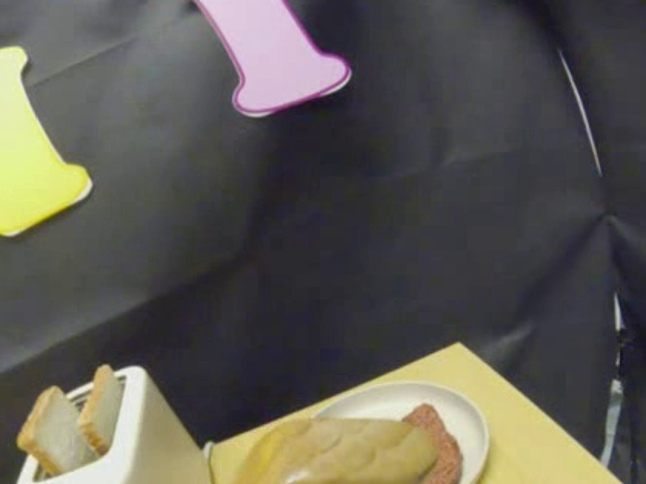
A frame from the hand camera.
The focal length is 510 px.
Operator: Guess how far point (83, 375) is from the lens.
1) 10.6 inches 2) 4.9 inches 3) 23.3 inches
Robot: 3)
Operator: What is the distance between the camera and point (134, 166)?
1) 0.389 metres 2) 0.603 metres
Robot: 2)
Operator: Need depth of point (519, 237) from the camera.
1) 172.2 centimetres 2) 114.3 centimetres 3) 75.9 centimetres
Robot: 3)
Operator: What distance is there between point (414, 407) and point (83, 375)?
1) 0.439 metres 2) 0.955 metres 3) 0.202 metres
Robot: 1)
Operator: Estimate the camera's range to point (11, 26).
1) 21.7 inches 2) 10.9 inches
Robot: 1)
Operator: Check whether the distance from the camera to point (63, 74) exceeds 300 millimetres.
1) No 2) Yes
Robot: 2)
